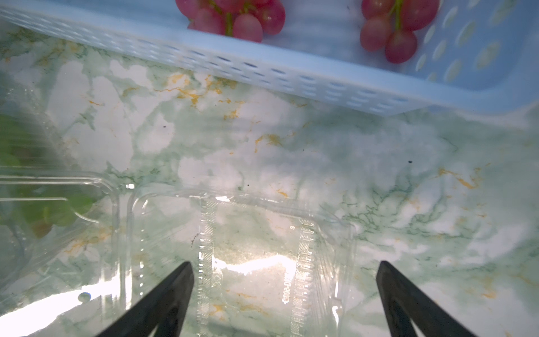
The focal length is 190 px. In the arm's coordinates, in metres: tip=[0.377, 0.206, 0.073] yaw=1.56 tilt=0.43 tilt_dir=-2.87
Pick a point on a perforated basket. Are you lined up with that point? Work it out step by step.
Perforated basket: pixel (472, 68)
Going straight down, the gripper lands at: (290, 226)
Error right in the image ≈ 0.077 m
Error up in the image ≈ 0.088 m
Image right, in the arm's axes = (cos(yaw), sin(yaw)) = (cos(1.56), sin(1.56)) = (0.011, 1.000)
Image up, in the arm's axes = (-sin(yaw), cos(yaw)) = (-1.000, 0.011)
Move = error right × image right + error up × image up = 0.077 × (0.011, 1.000) + 0.088 × (-1.000, 0.011) = (-0.087, 0.078) m
Goal = tip + move = (0.377, 0.206) + (-0.087, 0.078) = (0.290, 0.284) m
Distance to move = √((-0.087)² + 0.078²) = 0.117 m
Lined up (within 0.02 m)? 0.117 ≥ 0.02, so no
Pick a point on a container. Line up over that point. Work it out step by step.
Container: pixel (270, 254)
Going straight down, the gripper lands at: (290, 226)
Error right in the image ≈ -0.017 m
Error up in the image ≈ -0.024 m
Image right, in the arm's axes = (cos(yaw), sin(yaw)) = (cos(1.56), sin(1.56)) = (0.011, 1.000)
Image up, in the arm's axes = (-sin(yaw), cos(yaw)) = (-1.000, 0.011)
Move = error right × image right + error up × image up = -0.017 × (0.011, 1.000) + (-0.024) × (-1.000, 0.011) = (0.024, -0.017) m
Goal = tip + move = (0.377, 0.206) + (0.024, -0.017) = (0.401, 0.189) m
Distance to move = √(0.024² + (-0.017)²) = 0.029 m
Lined up to begin with (within 0.02 m)? 0.029 ≥ 0.02, so no
